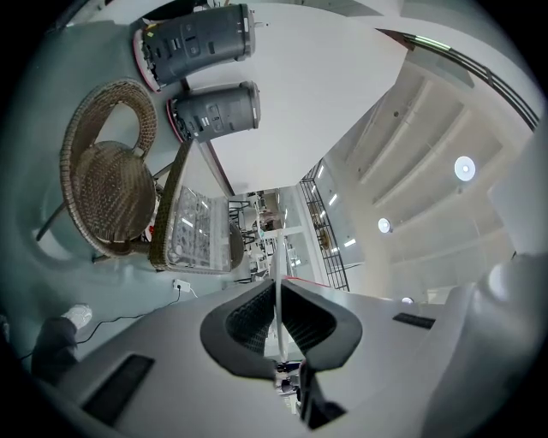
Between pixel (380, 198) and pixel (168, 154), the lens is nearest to pixel (168, 154).
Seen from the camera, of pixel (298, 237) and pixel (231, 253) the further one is pixel (298, 237).
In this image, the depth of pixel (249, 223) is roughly 2.38 m.
